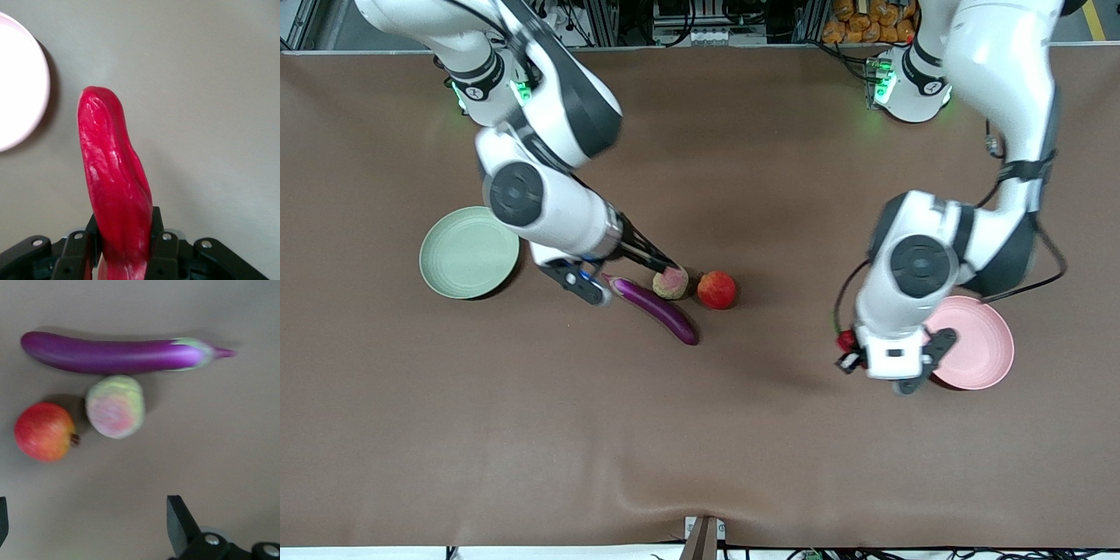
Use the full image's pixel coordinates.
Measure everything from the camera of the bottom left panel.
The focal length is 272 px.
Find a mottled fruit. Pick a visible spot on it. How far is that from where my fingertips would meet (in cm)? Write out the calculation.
Where the fingertips would meet: pixel (87, 501), depth ~ 16.4 cm
Mottled fruit: pixel (115, 406), depth ~ 31.0 cm
Ahead = object depth - fingertip depth = 31.0 - 16.4 = 14.6 cm
Right of the fingertips ~ 2.3 cm
Down from the fingertips ~ -5.5 cm
Distance = sqrt(ahead**2 + right**2 + down**2) = sqrt(14.6**2 + 2.3**2 + (-5.5)**2) = 15.8 cm
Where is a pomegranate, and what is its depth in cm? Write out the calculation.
Pixel: (45, 433)
Edges: (26, 454), (63, 409)
Size in pixels = sqrt((63 - 26)**2 + (454 - 409)**2) = 58 px
Real size ~ 7.6 cm
Distance from the camera = focal length * real size / size in pixels = 272 * 7.6 / 58 = 35.6 cm
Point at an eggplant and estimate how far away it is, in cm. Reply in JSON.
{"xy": [117, 355], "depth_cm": 31.3}
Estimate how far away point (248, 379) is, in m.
0.344
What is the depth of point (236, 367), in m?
0.338
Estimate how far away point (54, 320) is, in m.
0.337
